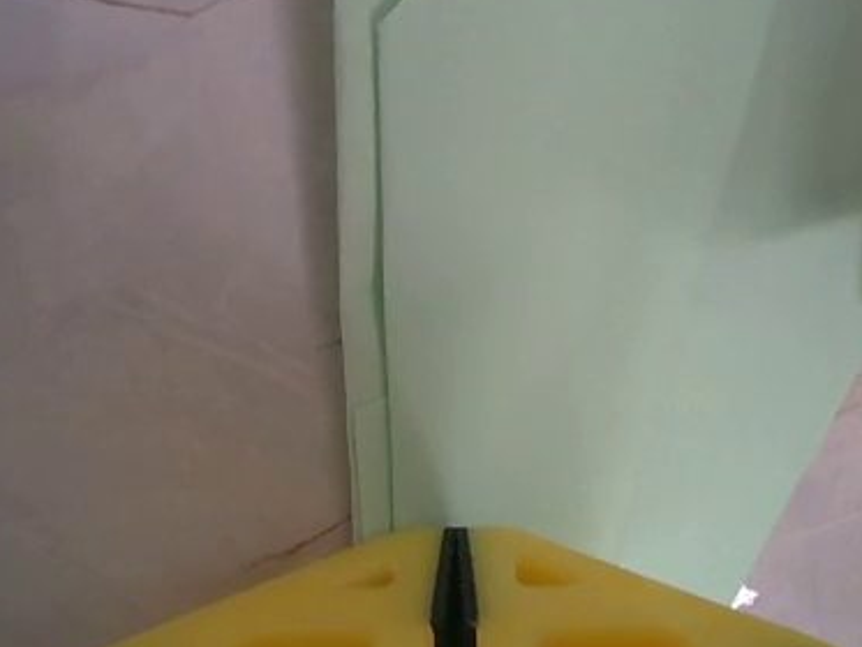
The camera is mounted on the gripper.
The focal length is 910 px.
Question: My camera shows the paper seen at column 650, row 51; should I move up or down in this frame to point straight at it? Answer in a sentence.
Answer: In the camera picture, the vertical way to aim at the paper seen at column 650, row 51 is up.

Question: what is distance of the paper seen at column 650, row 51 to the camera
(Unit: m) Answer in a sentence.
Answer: From the viewpoint of this photo, the paper seen at column 650, row 51 is 0.100 meters away.

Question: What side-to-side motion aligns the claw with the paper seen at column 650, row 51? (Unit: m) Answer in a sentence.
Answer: The off-center distance of the paper seen at column 650, row 51 from the gripper centerline is 0.022 meters right.

